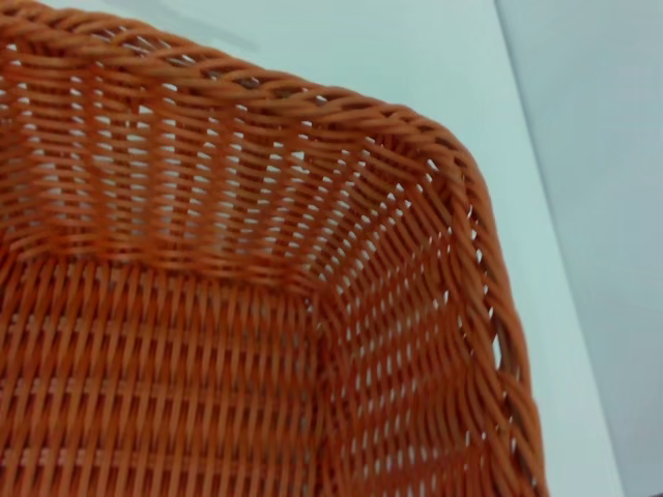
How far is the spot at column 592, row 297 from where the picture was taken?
13.3 in.
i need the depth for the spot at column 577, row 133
14.6 in.
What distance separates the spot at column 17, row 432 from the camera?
8.1 in.
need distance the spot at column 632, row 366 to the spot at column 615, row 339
0.7 in.
